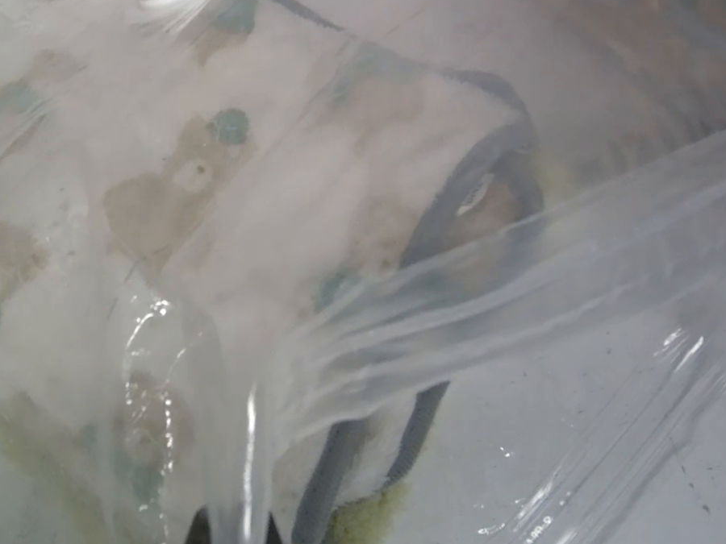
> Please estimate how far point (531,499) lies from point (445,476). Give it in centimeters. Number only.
3.2
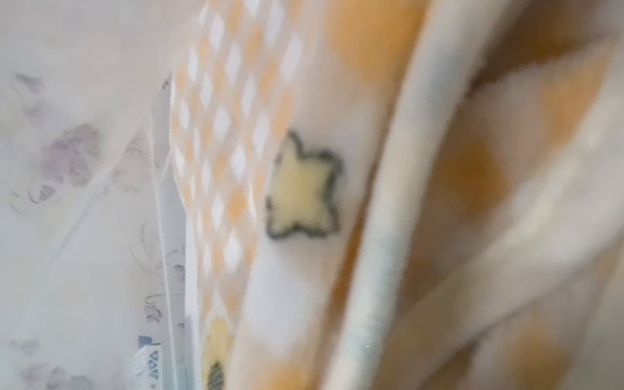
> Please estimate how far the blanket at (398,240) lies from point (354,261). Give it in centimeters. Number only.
1.1
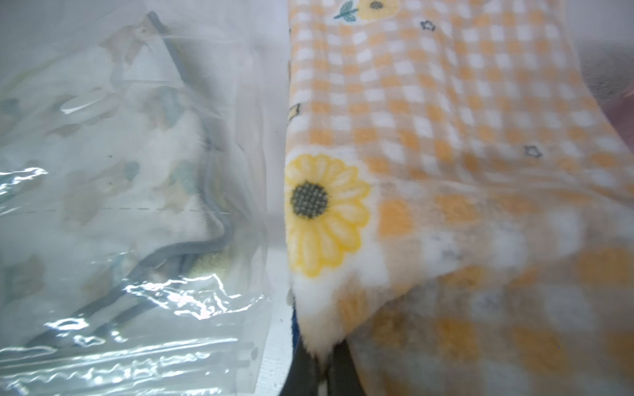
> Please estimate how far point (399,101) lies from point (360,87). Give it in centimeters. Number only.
2.0
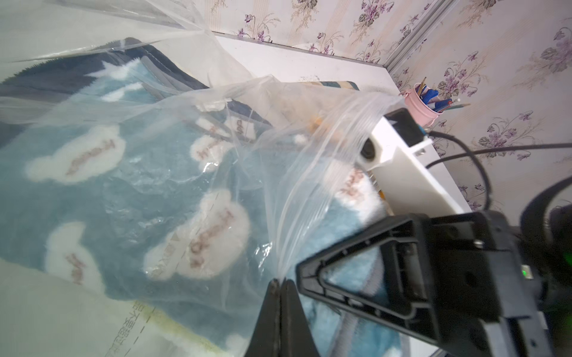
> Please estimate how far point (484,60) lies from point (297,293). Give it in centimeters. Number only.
83.5
